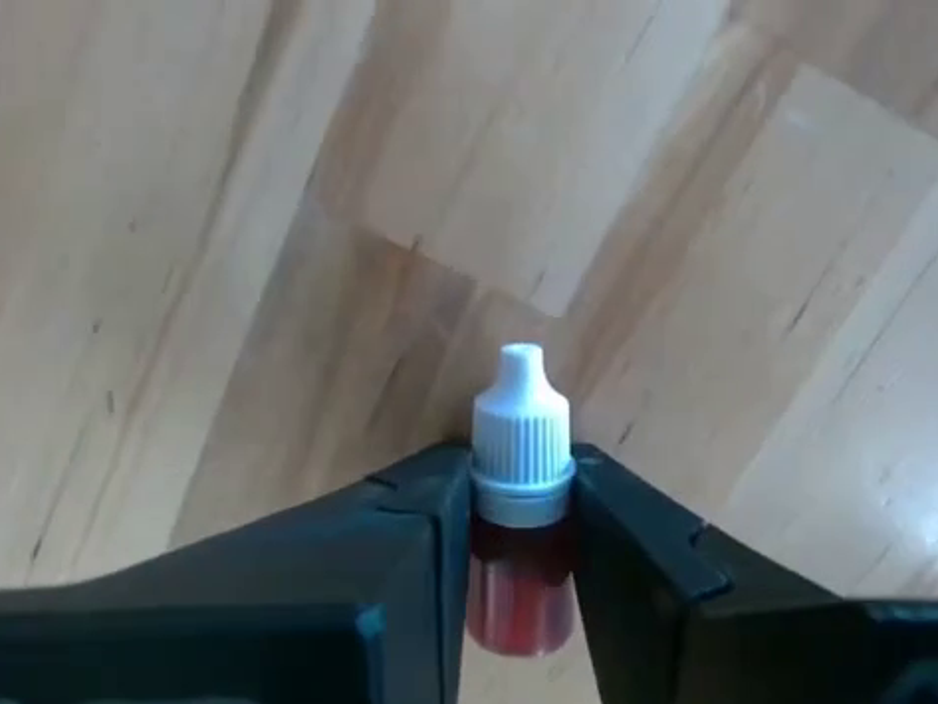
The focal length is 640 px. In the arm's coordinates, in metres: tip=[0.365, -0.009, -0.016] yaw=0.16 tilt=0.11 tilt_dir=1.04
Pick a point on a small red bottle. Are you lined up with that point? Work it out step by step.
Small red bottle: at (522, 520)
Going straight down, the gripper lands at: (524, 465)
Offset right in the image ≈ -0.004 m
Offset up in the image ≈ 0.003 m
Image right, in the arm's axes = (cos(yaw), sin(yaw)) = (cos(0.16), sin(0.16)) = (0.987, 0.159)
Image up, in the arm's axes = (-sin(yaw), cos(yaw)) = (-0.159, 0.987)
Move = offset right * image right + offset up * image up = -0.004 * (0.987, 0.159) + 0.003 * (-0.159, 0.987) = (-0.004, 0.002) m
Target = tip + move = (0.365, -0.009) + (-0.004, 0.002) = (0.361, -0.007) m
Length of the move = sqrt((-0.004)^2 + 0.002^2) = 0.004 m
Lined up (within 0.02 m)? 0.004 < 0.02, so yes
